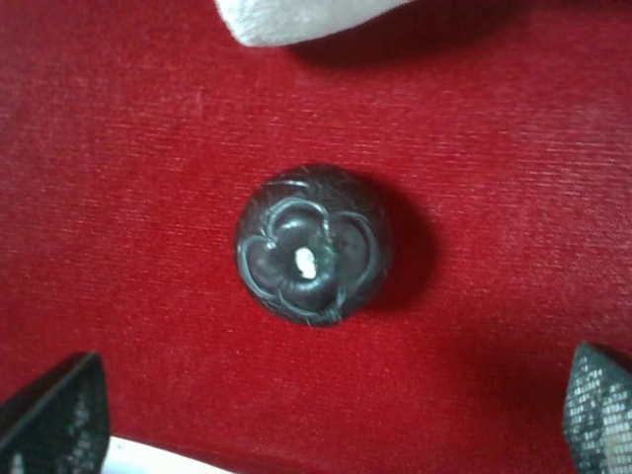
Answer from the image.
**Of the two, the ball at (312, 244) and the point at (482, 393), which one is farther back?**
The point at (482, 393)

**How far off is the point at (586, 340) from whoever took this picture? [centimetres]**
25.6 cm

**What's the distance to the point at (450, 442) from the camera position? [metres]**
0.277 m

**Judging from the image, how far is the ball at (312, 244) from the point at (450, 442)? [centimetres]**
13.2 cm

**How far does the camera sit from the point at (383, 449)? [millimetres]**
282 mm

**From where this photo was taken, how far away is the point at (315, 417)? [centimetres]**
28.2 cm

